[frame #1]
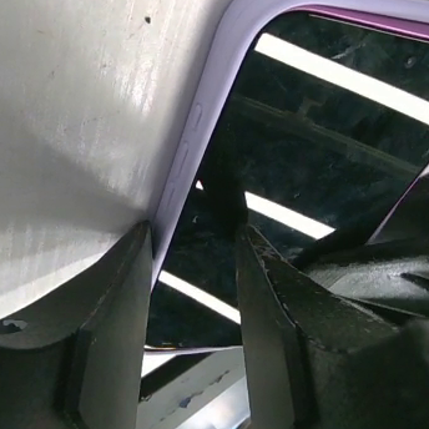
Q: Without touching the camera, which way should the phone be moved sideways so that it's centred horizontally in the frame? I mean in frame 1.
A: left
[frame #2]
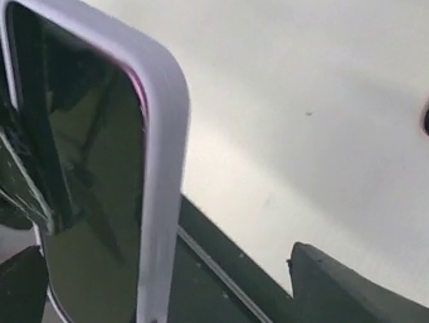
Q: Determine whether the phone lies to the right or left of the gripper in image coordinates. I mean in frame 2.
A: left
